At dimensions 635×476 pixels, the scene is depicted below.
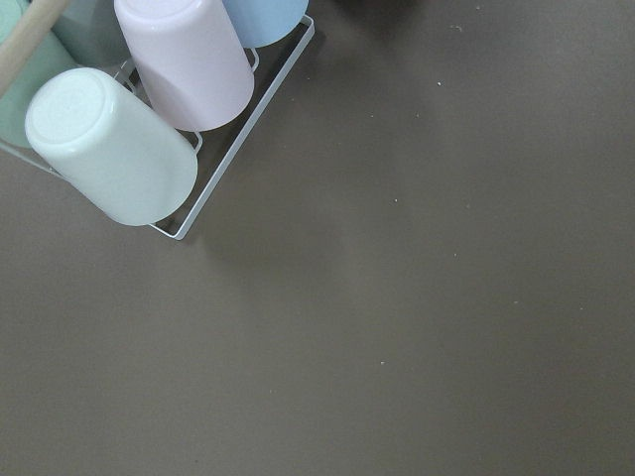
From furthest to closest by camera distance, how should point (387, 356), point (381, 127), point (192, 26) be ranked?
point (381, 127) → point (387, 356) → point (192, 26)

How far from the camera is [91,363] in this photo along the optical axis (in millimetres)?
389

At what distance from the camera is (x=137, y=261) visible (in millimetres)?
400

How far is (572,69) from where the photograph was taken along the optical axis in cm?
39.5

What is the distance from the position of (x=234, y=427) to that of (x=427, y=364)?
0.163 meters

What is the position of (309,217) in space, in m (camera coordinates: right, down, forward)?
(-0.008, -0.020, 0.394)

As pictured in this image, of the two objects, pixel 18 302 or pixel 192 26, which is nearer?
pixel 192 26

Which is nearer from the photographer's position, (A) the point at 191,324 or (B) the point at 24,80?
(B) the point at 24,80

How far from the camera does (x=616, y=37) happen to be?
0.396 m

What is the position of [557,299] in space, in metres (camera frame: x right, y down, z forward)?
(0.191, 0.047, 0.369)

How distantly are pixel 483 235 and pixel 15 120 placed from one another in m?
0.350

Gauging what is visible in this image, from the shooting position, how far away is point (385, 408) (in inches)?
14.45

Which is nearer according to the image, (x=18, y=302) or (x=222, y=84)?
(x=222, y=84)

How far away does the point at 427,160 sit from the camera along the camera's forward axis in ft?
1.290

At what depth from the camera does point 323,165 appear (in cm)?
40.0

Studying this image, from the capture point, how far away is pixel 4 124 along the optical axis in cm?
29.7

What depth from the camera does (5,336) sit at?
39.8cm

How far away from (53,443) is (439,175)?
1.290 ft

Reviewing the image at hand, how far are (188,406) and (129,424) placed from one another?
0.168ft

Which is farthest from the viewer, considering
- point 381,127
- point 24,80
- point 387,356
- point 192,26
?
point 381,127

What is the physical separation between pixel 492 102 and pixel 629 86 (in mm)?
115

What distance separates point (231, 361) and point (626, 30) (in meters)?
0.441

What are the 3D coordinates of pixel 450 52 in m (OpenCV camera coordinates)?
(0.117, -0.166, 0.406)
